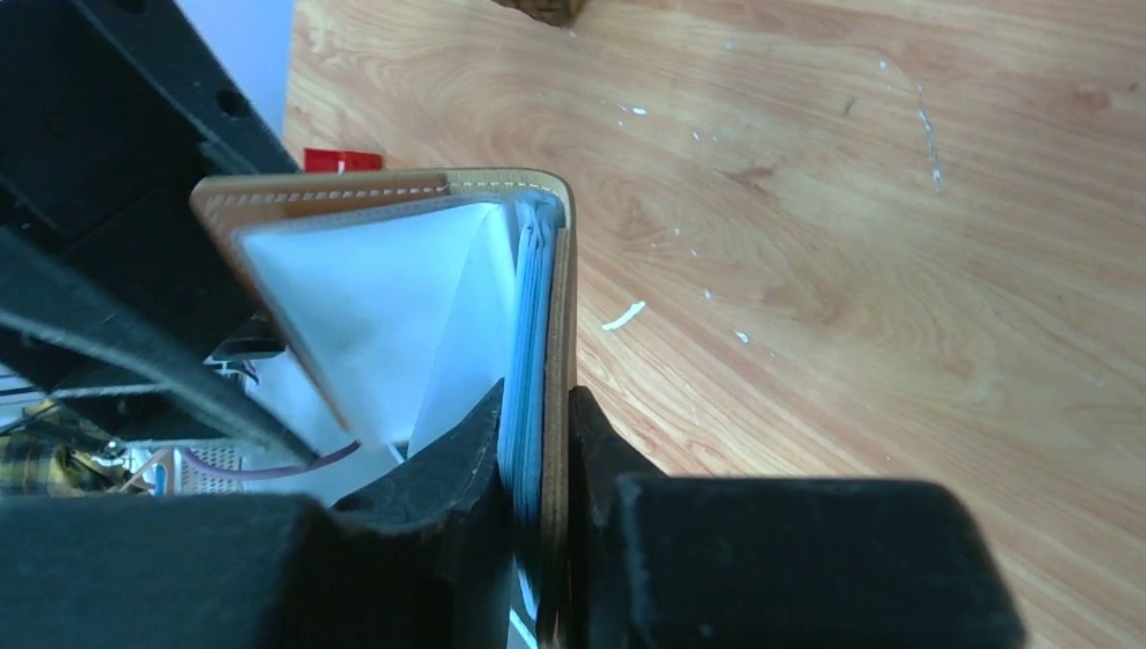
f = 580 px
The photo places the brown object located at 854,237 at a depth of 0.225 metres.
